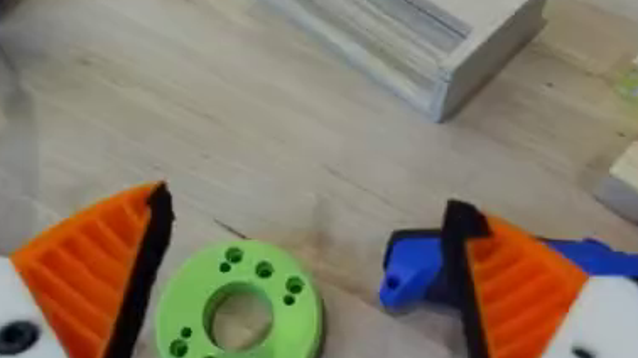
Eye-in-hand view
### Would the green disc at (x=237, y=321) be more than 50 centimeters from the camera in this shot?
no

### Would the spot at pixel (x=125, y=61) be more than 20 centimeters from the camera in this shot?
yes

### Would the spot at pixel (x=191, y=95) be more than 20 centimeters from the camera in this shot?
yes

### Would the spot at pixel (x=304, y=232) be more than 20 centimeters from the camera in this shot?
yes

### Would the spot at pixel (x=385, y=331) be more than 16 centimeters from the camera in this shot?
yes

